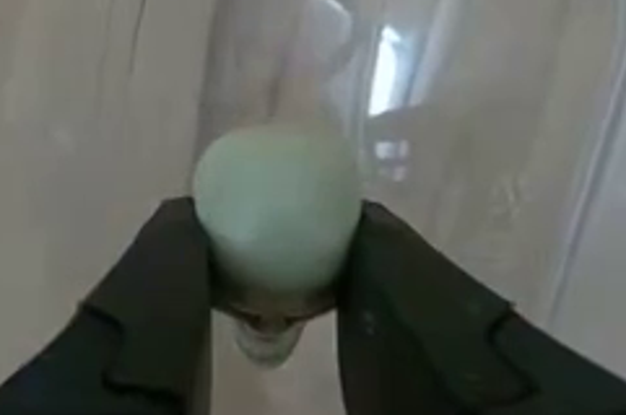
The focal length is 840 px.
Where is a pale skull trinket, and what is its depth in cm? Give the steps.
Pixel: (274, 203)
Endpoints: (263, 125), (304, 326)
Size in the image = √((304 − 263)² + (326 − 125)²) = 205 px
Actual size ≈ 2.4 cm
Depth = focal length × actual size ÷ size in the image = 840 × 2.4 ÷ 205 = 9.8 cm
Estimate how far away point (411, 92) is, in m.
0.139
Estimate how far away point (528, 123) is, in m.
0.141
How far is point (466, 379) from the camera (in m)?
0.063
